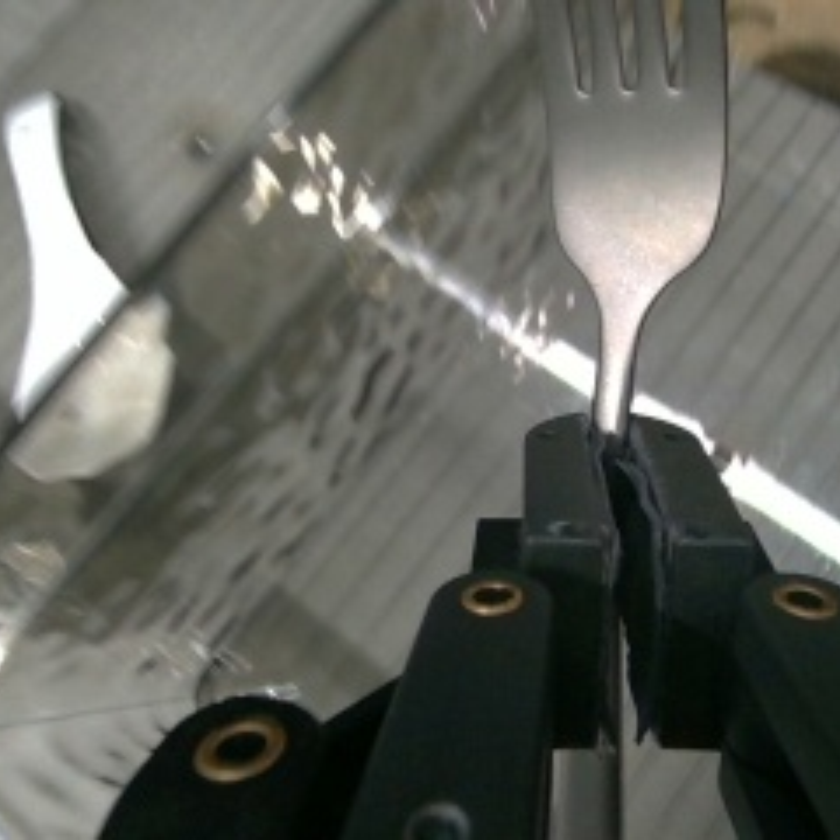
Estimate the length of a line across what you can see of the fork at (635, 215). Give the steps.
Actual size ≈ 1.9 cm
Edges: (557, 219), (715, 211)
Size in pixels = √((715 − 557)² + (219 − 211)²) = 158 px
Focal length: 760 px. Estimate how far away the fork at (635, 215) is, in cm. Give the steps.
Distance = focal length × actual size ÷ size in pixels = 760 × 1.9 ÷ 158 = 9.1 cm
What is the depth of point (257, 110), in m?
0.23
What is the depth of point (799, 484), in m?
0.19
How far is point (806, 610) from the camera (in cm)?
6.7
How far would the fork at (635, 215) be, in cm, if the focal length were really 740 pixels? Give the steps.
Distance = focal length × actual size ÷ size in pixels = 740 × 1.9 ÷ 158 = 8.9 cm
